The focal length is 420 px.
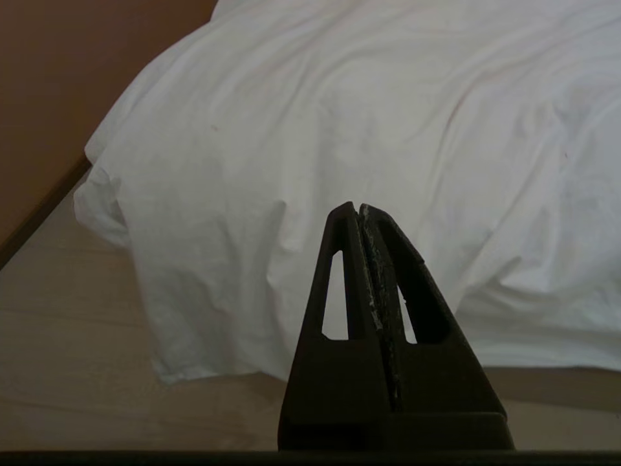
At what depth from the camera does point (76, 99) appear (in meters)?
1.243

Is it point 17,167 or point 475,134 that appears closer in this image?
point 475,134

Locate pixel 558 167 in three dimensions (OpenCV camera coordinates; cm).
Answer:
(21.7, -5.7, 35.2)

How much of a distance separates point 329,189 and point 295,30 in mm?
213

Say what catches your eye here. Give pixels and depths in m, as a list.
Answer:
- duvet [438,130]: 0.366 m

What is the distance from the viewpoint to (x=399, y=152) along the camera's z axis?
0.355 metres

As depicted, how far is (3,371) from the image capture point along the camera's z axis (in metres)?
0.876

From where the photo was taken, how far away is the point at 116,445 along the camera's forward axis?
0.779 meters

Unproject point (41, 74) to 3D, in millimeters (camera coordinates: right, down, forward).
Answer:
(-695, -412, 1121)

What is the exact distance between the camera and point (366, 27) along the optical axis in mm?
417

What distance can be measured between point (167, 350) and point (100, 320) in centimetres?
45.5

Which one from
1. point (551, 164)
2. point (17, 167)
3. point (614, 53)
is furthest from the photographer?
point (17, 167)

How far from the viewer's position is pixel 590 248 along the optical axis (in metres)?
0.344

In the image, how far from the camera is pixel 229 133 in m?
0.397

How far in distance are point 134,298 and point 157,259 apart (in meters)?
0.590

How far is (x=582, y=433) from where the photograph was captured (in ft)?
2.319

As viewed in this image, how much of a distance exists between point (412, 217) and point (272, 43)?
9.93 inches

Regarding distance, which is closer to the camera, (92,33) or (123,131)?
(123,131)
